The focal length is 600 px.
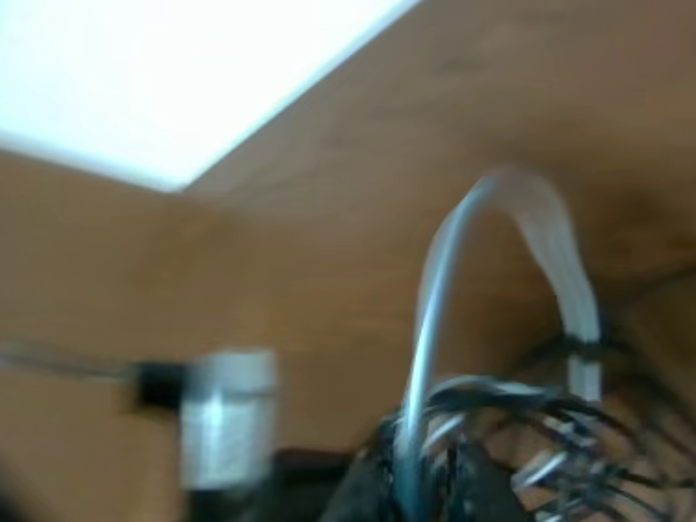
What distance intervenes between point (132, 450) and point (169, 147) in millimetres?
498

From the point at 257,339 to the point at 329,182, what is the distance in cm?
21.7

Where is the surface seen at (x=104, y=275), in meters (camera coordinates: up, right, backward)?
(-0.026, -0.405, -1.050)

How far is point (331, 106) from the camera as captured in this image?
72.3 centimetres

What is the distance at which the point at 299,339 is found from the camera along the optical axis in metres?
0.67

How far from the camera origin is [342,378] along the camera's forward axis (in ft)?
1.94

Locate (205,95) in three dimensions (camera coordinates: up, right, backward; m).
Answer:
(0.224, -0.191, -0.840)

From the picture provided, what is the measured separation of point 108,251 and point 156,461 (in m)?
0.36

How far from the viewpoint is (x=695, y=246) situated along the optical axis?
32.9 centimetres

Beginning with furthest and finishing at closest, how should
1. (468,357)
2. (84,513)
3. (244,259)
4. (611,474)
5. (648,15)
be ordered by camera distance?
(84,513) → (244,259) → (468,357) → (648,15) → (611,474)

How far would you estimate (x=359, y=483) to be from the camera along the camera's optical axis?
7.7 cm

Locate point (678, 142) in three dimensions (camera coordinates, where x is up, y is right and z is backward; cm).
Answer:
(7.2, 20.1, -35.0)

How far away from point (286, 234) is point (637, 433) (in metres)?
0.49

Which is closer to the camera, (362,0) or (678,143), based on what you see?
(678,143)

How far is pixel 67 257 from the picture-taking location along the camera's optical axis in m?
1.02

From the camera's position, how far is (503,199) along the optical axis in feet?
1.50

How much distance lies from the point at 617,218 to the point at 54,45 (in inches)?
27.50

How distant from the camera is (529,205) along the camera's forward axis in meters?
0.44

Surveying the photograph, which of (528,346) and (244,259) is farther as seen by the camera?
(244,259)

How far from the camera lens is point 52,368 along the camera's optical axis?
38.52 inches

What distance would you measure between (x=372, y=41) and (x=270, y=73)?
16.3cm

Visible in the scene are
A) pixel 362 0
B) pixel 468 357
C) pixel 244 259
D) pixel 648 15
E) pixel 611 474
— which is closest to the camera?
pixel 611 474

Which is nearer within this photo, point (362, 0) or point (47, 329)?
point (362, 0)
